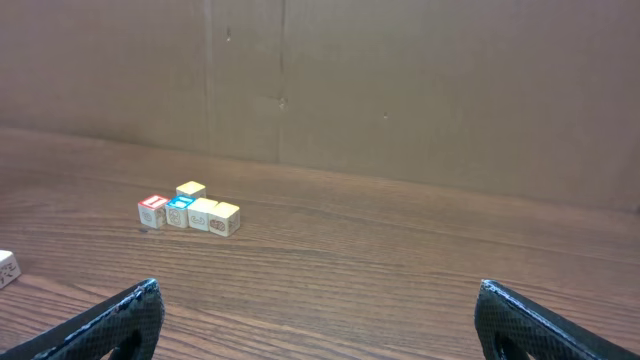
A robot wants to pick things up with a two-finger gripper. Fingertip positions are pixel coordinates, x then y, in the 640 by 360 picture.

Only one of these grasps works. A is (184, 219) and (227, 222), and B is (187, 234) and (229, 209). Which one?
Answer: B

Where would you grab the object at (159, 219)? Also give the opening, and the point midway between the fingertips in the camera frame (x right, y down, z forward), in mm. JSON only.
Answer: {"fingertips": [[171, 227], [210, 197]], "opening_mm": 89, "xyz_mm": [-175, 46, 457]}

